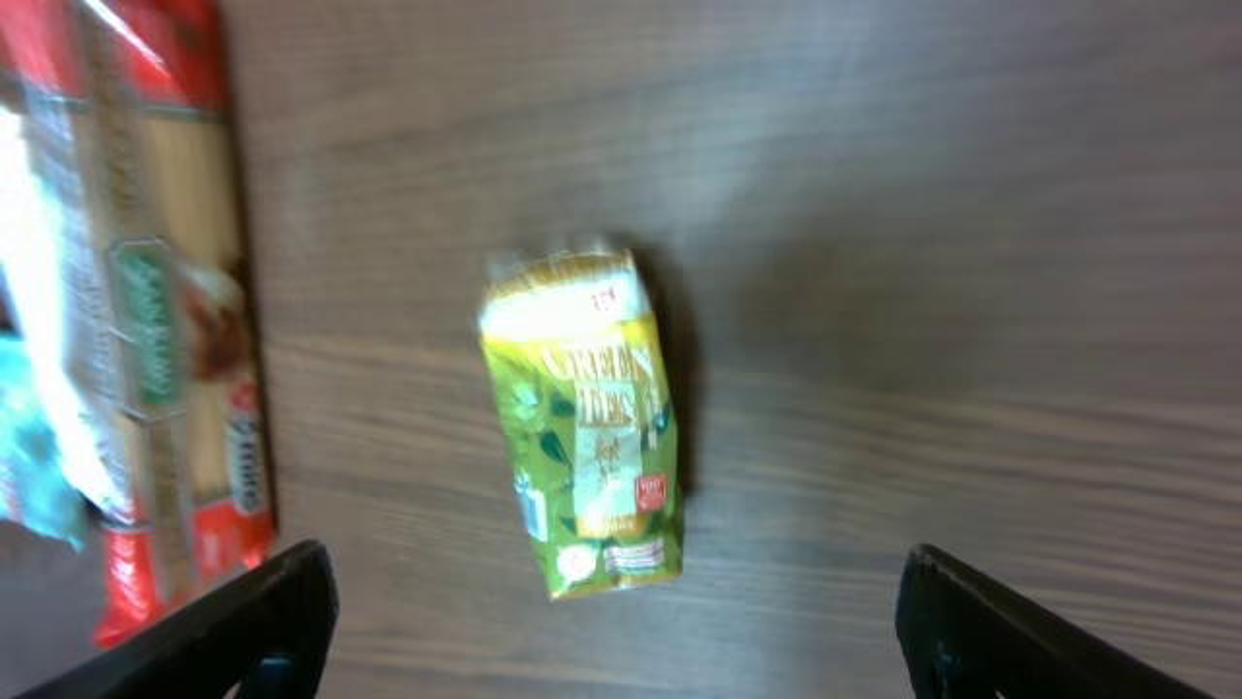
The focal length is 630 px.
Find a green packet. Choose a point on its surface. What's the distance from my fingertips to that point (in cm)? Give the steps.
Where the fingertips would meet: at (614, 578), depth ≈ 9.5 cm
Green packet: at (567, 321), depth ≈ 21.4 cm
Ahead = object depth - fingertip depth = 21.4 - 9.5 = 11.9 cm
Right of the fingertips ≈ -1.6 cm
Down from the fingertips ≈ -4.4 cm
Straight-line distance = √(ahead² + right² + down²) = √(11.9² + (-1.6)² + (-4.4)²) = 12.8 cm
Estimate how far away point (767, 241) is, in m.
0.23
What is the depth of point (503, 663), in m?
0.33
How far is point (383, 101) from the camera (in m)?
0.26
